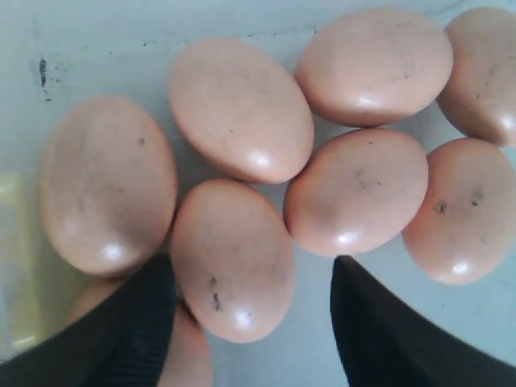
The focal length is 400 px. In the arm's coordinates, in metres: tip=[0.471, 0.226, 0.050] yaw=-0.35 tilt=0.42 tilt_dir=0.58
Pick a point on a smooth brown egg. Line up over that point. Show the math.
Smooth brown egg: at (108, 181)
Going straight down, the gripper lands at: (250, 278)
Gap right in the picture ≈ -0.042 m
Gap up in the picture ≈ 0.030 m
Picture right, in the arm's axes = (cos(yaw), sin(yaw)) = (cos(-0.35), sin(-0.35)) = (0.939, -0.343)
Picture up, in the arm's axes = (-sin(yaw), cos(yaw)) = (0.343, 0.939)
Move = gap right · picture right + gap up · picture up = -0.042 · (0.939, -0.343) + 0.030 · (0.343, 0.939) = (-0.029, 0.043) m
Goal = tip + move = (0.471, 0.226) + (-0.029, 0.043) = (0.442, 0.269) m
Length of the move = √((-0.029)² + 0.043²) = 0.052 m
Lined up before the move (within 0.02 m)? 0.052 ≥ 0.02, so no
